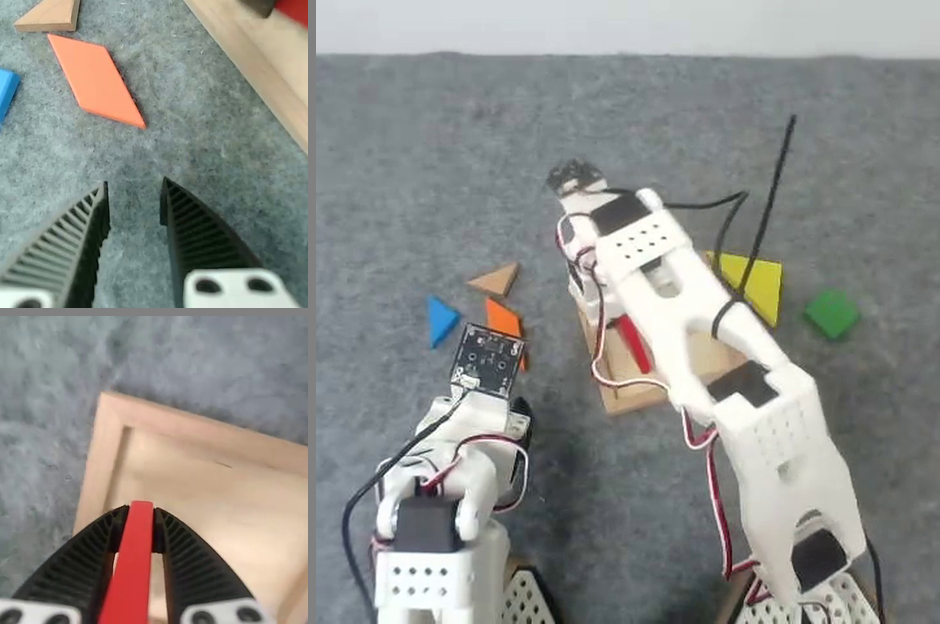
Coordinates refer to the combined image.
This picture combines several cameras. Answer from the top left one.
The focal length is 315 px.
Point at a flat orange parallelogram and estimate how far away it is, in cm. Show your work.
Location: (95, 78)
Edges: (73, 92), (117, 70)
Size in pixels = sqrt((117 - 73)**2 + (92 - 70)**2) = 49 px
Physical size ~ 2.6 cm
Depth = focal length * physical size / size in pixels = 315 * 2.6 / 49 = 16.7 cm
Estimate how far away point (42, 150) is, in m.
0.171
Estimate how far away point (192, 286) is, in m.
0.073
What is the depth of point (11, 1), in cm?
19.2
